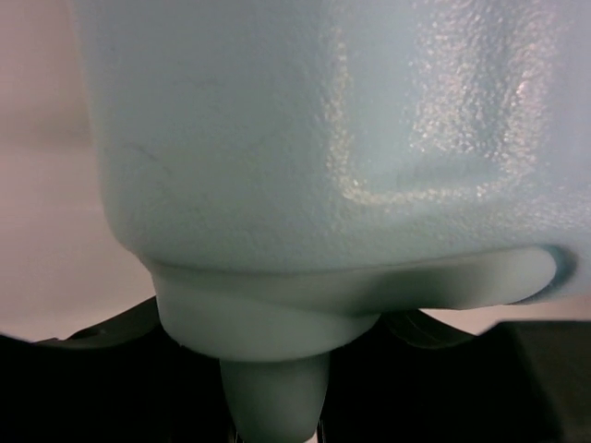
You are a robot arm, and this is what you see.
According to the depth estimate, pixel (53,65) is 23 cm from the camera.
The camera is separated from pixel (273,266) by 6 cm.
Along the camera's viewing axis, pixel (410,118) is 6 cm out.
